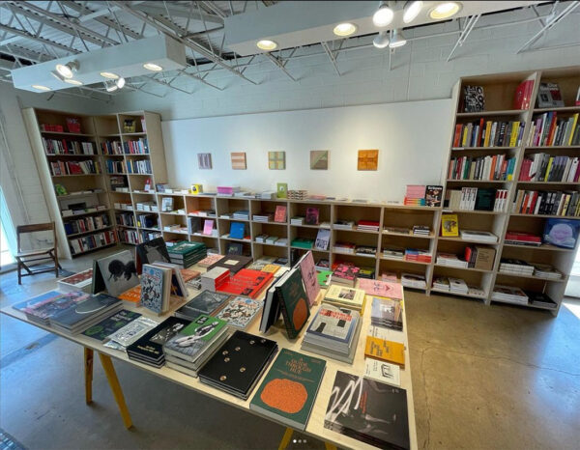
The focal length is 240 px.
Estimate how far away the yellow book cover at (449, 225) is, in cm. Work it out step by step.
Edges: (449, 213), (449, 237)
Actual size ≈ 29.1 cm
Size in the image = 237 − 213 = 24 px
Depth = focal length × actual size / size in the image = 240 × 29.1 / 24 = 291.0 cm
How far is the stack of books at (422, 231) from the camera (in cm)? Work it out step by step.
Edges: (412, 229), (431, 231)
Actual size ≈ 23.6 cm
Size in the image = √((431 − 412)² + (231 − 229)²) = 19 px
Depth = focal length × actual size / size in the image = 240 × 23.6 / 19 = 298.1 cm
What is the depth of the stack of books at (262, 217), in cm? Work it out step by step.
Edges: (252, 216), (273, 218)
Actual size ≈ 31.9 cm
Size in the image = √((273 − 252)² + (218 − 216)²) = 21 px
Depth = focal length × actual size / size in the image = 240 × 31.9 / 21 = 364.6 cm
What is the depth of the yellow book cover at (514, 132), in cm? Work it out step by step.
Edges: (516, 121), (513, 147)
Actual size ≈ 26.8 cm
Size in the image = √((516 − 513)² + (147 − 121)²) = 26 px
Depth = focal length × actual size / size in the image = 240 × 26.8 / 26 = 247.4 cm
